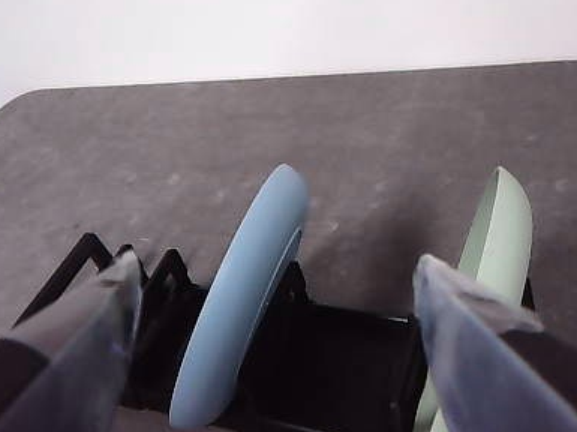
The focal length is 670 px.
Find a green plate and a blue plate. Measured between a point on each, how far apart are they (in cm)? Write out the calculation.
Green plate: pixel (507, 240), depth ≈ 34.7 cm
Blue plate: pixel (240, 306), depth ≈ 40.2 cm
Gap across the image ≈ 14.8 cm
Depth gap = 40.2 - 34.7 = 5.5 cm
Distance = √(gap across the image² + depth gap²) = √(14.8² + 5.5²) = 15.8 cm
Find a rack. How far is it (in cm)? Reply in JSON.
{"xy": [313, 365], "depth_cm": 53.6}
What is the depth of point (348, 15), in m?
0.811
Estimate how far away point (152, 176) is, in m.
0.815
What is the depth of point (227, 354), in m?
0.410
